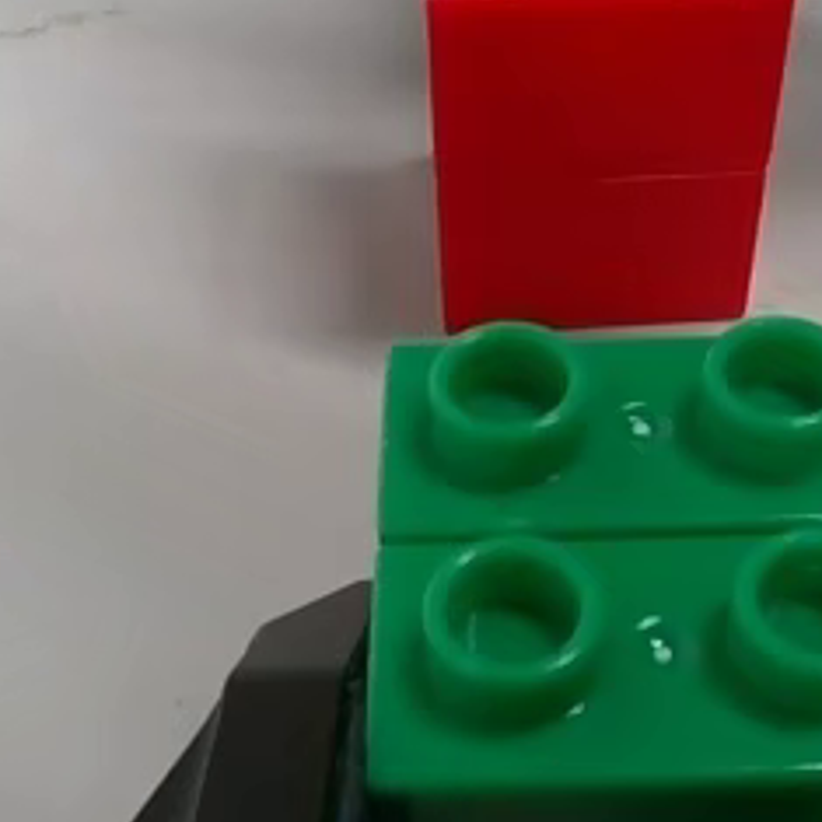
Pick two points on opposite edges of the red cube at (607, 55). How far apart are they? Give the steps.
True span ≈ 3.0 cm
Edge pixels: (427, 65), (787, 47)
Apparent span = √((787 − 427)² + (65 − 47)²) = 360 px
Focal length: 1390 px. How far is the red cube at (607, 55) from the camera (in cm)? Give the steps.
Distance from the camera = focal length × true span / apparent span = 1390 × 3.0 / 360 = 11.6 cm
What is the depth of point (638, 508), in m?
0.082
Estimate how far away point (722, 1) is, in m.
0.112
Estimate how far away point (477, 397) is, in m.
0.089
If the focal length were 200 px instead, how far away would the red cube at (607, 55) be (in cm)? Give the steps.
Distance from the camera = focal length × true span / apparent span = 200 × 3.0 / 360 = 1.7 cm
